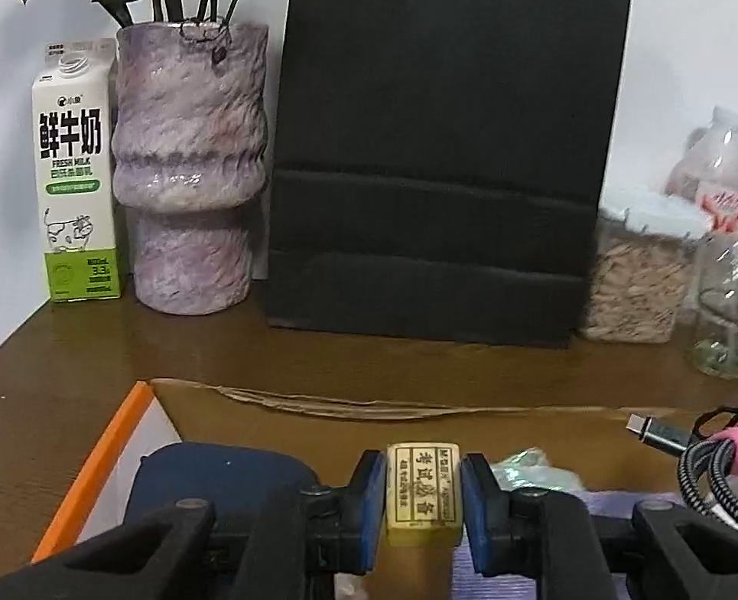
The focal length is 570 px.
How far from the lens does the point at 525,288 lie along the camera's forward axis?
1.502 ft

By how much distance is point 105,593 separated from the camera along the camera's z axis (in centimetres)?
6.2

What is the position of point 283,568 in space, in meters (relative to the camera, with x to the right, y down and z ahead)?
(-0.013, 0.037, 0.074)

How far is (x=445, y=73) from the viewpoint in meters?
0.402

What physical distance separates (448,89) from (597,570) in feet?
1.281

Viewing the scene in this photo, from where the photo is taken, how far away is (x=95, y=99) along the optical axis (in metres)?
0.433

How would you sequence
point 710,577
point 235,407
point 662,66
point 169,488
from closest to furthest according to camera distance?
point 710,577 < point 169,488 < point 235,407 < point 662,66

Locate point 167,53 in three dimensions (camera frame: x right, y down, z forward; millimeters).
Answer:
(-154, -185, 384)

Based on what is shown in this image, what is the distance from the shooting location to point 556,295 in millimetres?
458

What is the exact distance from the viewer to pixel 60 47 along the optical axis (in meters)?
0.430

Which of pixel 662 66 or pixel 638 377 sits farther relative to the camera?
pixel 662 66

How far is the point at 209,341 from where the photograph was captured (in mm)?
452

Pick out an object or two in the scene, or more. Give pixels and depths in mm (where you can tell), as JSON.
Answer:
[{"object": "black paper bag", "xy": [453, 141], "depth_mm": 421}, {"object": "purple cloth", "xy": [495, 585]}, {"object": "dark blue pouch", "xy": [216, 482], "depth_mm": 185}, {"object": "open box", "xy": [113, 448], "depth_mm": 216}, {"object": "small yellow eraser", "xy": [423, 496], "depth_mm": 137}, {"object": "milk carton", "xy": [75, 172], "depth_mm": 452}]

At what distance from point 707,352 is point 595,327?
11.1 centimetres

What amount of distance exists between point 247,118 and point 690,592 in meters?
0.446

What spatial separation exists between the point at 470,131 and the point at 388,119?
0.063m

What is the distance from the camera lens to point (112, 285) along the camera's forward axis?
50.2 centimetres

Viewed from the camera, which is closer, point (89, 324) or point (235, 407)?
point (235, 407)
